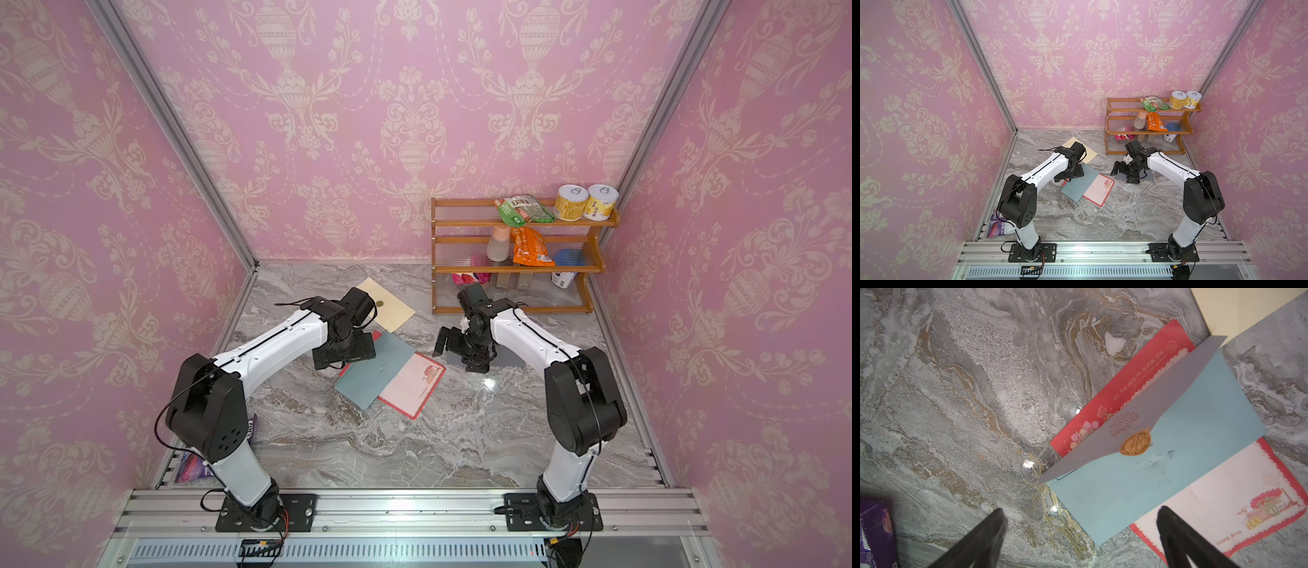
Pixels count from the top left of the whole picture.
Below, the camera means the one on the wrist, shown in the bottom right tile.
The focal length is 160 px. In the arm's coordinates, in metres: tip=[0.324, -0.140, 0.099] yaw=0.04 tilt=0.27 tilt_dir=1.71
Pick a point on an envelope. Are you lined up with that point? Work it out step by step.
Envelope: at (1163, 462)
Going straight down, the gripper lands at: (1084, 457)
Offset right in the image ≈ 0.089 m
Offset up in the image ≈ -0.005 m
Image right, in the arm's axes = (cos(yaw), sin(yaw)) = (cos(0.04), sin(0.04)) = (0.999, 0.040)
Image up, in the arm's axes = (-sin(yaw), cos(yaw)) = (-0.040, 0.999)
Move = offset right * image right + offset up * image up = 0.089 * (0.999, 0.040) + (-0.005) * (-0.040, 0.999) = (0.089, -0.001) m
New position = tip + move = (0.324, -0.140) + (0.089, -0.001) = (0.413, -0.141) m
Distance to move = sqrt(0.089^2 + (-0.001)^2) = 0.089 m
Lined up (within 0.02 m)? 0.089 >= 0.02, so no
